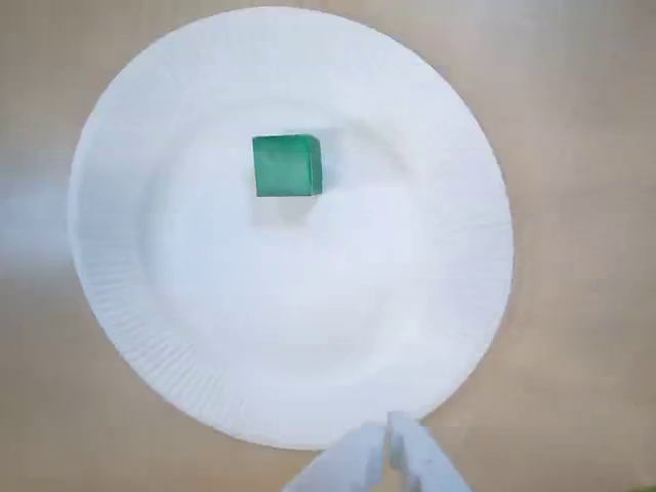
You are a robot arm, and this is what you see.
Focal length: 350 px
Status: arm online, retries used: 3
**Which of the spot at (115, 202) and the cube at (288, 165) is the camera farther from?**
spot at (115, 202)

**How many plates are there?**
There is one plate.

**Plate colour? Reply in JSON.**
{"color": "white"}

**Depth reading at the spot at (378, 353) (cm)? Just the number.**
16.9

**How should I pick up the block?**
Grip it gently on two opposite sides and lift it straight up.

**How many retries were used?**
The arm has used 3 retries.

